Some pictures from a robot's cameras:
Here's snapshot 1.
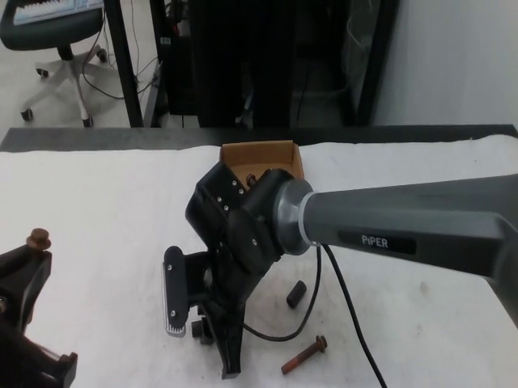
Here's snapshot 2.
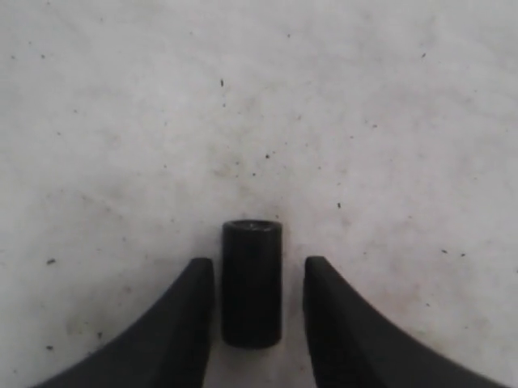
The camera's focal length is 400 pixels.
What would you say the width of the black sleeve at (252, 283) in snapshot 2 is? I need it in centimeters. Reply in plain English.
It measures about 1.8 cm.

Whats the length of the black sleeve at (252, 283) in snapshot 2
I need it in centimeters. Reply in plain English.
Around 3.6 cm long.

